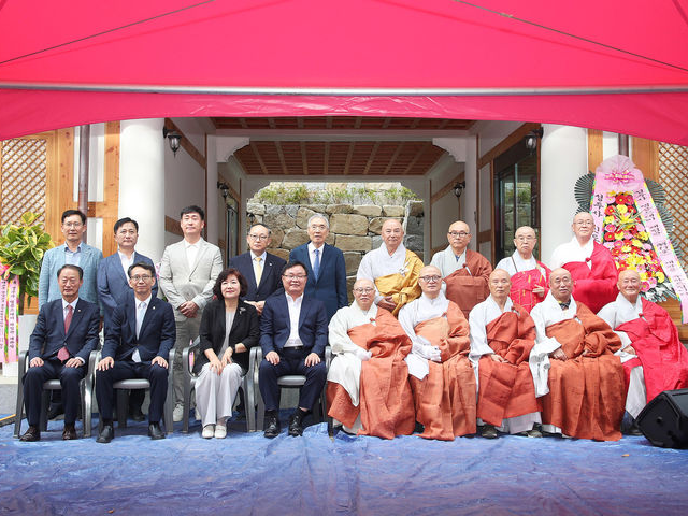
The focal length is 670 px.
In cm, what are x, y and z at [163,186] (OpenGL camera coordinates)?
(-175, 69, -652)

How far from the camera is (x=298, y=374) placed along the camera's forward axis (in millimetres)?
4735

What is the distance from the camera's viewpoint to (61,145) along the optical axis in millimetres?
6521

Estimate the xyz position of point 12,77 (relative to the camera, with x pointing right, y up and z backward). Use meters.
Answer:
(-1.23, 0.67, -2.49)

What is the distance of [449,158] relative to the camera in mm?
11591

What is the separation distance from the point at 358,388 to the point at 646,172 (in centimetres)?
380

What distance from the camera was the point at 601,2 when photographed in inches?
91.4

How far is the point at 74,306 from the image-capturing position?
185 inches

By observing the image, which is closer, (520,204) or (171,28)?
(171,28)

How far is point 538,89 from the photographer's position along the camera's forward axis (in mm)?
2596

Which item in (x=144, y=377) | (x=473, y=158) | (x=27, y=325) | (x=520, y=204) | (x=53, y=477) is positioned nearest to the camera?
(x=53, y=477)

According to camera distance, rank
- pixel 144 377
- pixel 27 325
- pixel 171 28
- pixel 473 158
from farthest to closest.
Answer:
pixel 473 158 → pixel 27 325 → pixel 144 377 → pixel 171 28

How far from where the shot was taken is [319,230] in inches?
202

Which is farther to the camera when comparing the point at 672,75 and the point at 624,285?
the point at 624,285

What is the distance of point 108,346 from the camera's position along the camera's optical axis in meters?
4.59

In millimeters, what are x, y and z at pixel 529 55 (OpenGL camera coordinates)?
(697, 762, -2545)

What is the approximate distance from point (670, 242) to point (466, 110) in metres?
4.26

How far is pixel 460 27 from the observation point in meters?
2.48

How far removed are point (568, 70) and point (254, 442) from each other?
9.58 feet

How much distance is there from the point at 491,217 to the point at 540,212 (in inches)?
73.9

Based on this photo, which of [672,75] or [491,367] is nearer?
[672,75]

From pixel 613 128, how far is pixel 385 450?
2326 mm

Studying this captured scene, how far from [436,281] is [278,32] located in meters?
2.74
